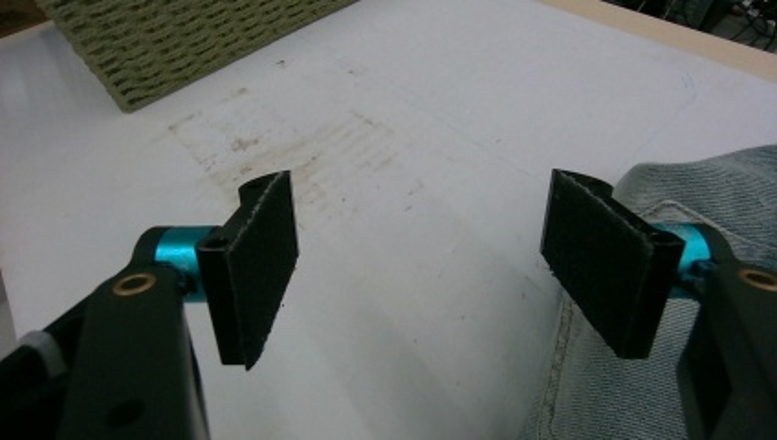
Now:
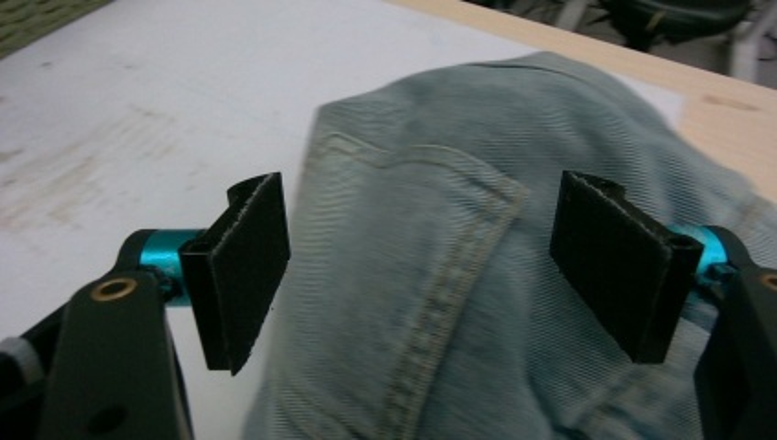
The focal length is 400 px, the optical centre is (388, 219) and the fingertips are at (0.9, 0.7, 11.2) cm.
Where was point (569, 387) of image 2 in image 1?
out of view
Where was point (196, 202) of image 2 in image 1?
[415, 224]
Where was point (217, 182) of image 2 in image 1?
[435, 205]
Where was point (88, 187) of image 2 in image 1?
[312, 188]
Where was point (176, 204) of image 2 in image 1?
[394, 222]
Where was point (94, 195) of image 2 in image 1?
[317, 196]
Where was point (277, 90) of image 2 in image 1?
[499, 116]
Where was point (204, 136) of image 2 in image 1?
[422, 154]
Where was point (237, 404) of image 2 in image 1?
out of view
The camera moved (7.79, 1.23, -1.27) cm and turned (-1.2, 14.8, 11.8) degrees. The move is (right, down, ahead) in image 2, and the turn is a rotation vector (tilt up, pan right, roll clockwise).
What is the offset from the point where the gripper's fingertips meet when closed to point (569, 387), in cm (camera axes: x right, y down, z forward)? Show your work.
Same point in image 1: out of view, so can't triangulate
Depth by eye ~ 10.5 cm
Right of the camera = (x - centre x) * depth / focal length = (569 - 388) * 10.5 / 400 = 4.8 cm
Down from the camera = (y - centre y) * depth / focal length = (387 - 219) * 10.5 / 400 = 4.4 cm
Offset = (right, down, depth) - fingertips = (4.8, 4.4, 10.5) - (0.9, 0.7, 11.2) = (3.9, 3.7, -0.7) cm
Would closing now pinch that exact spot? no
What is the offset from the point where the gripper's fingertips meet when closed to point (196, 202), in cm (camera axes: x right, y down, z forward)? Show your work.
Same point in image 1: (415, 224)
Lens distortion: small
With the camera's turn undone = (415, 224) rotated by (1.2, -14.8, -11.8) degrees = (311, 221)
Parallax in x = 311 - 196 = 115 px
Pixels from centre = 311 - 388 = -77 px
Depth = (focal length * move right - pixels from centre * move ahead) / parallax = (400 * 7.79 - (-77) * (-1.27)) / 115 = (3116 - 97.79) / 115 = 3018.21 / 115 = 26.2 cm
Right of the camera = (x - centre x) * depth / focal length = (196 - 388) * 26.2 / 400 = -12.6 cm
Down from the camera = (y - centre y) * depth / focal length = (202 - 219) * 26.2 / 400 = -1.1 cm
Offset = (right, down, depth) - fingertips = (-12.6, -1.1, 26.2) - (0.9, 0.7, 11.2) = (-13.5, -1.8, 15.0) cm
Would closing now pinch that exact spot? no
